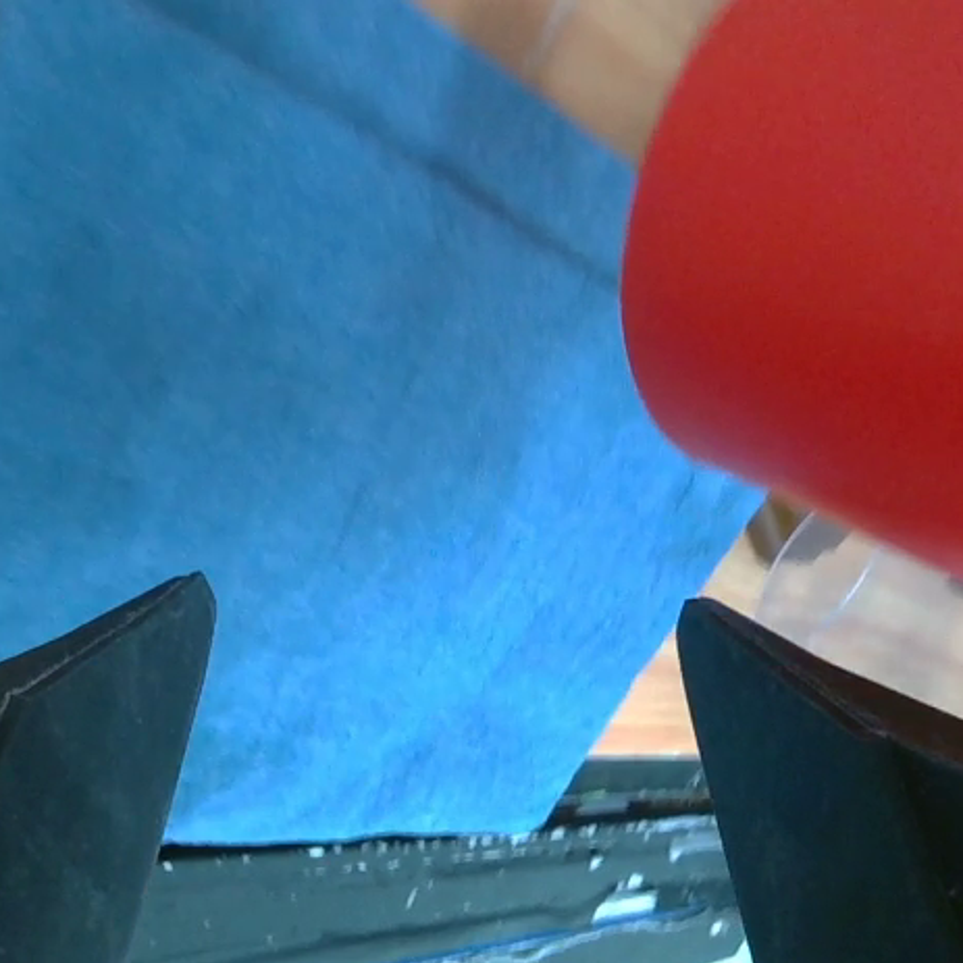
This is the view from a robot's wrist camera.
[request] Which way should I jog the tool to line it up with the blue cloth at pixel column 256, row 317, left or right?
[reply] left
[request] Moving forward 1.2 in along where it's aimed, does the hand stay short of the blue cloth at pixel column 256, row 317?
[reply] Yes.
